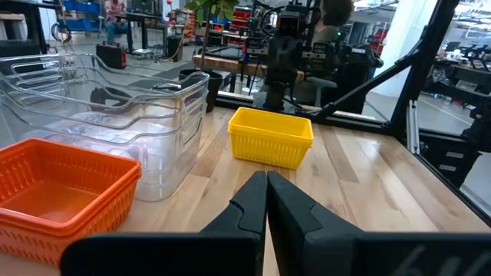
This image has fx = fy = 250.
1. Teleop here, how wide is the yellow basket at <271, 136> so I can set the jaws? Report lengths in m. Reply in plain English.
The yellow basket at <271, 136> is roughly 0.153 m across.
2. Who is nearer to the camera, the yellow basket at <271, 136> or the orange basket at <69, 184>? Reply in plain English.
Of the two, the yellow basket at <271, 136> and the orange basket at <69, 184>, the one nearest the camera is the orange basket.
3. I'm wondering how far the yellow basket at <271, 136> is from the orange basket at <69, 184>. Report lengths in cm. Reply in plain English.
The 3D distance between the orange basket at <69, 184> and the yellow basket at <271, 136> comes to 31.4 cm.
